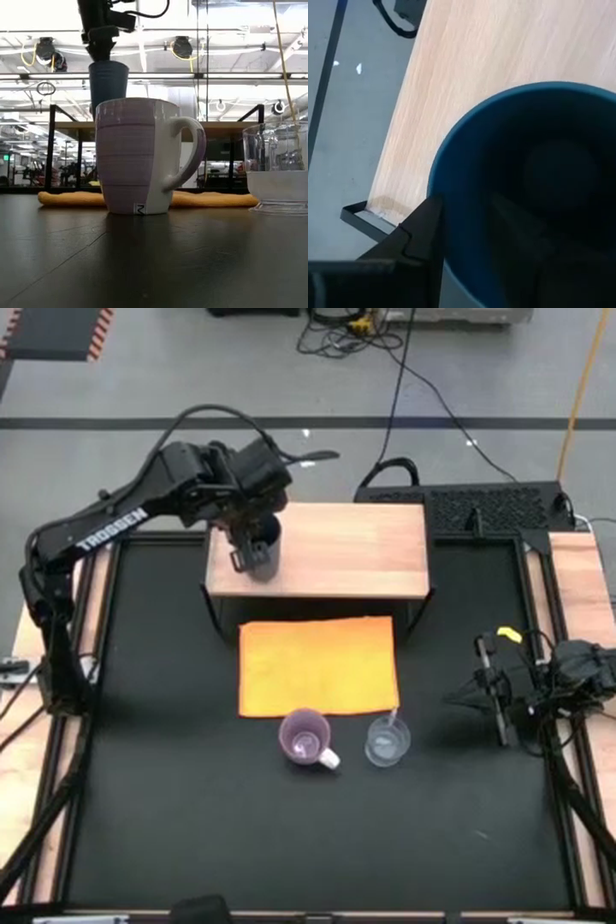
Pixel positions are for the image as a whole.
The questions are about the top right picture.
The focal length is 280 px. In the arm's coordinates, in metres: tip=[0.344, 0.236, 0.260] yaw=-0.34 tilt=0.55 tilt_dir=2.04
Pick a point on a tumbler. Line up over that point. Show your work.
Tumbler: at (565, 188)
Going straight down, the gripper lands at: (475, 200)
Offset right in the picture ≈ 0.037 m
Offset up in the picture ≈ 0.000 m
Picture right, in the arm's axes = (cos(yaw), sin(yaw)) = (cos(-0.34), sin(-0.34)) = (0.943, -0.333)
Picture up, in the arm's axes = (-sin(yaw), cos(yaw)) = (0.333, 0.943)
Move = offset right × picture right + offset up × picture up = 0.037 × (0.943, -0.333) + 0.000 × (0.333, 0.943) = (0.035, -0.012) m
Target = tip + move = (0.344, 0.236) + (0.035, -0.012) = (0.379, 0.224) m
Distance to move = √(0.035² + (-0.012)²) = 0.037 m
Lined up before moving (within 0.02 m)? 0.037 ≥ 0.02, so no
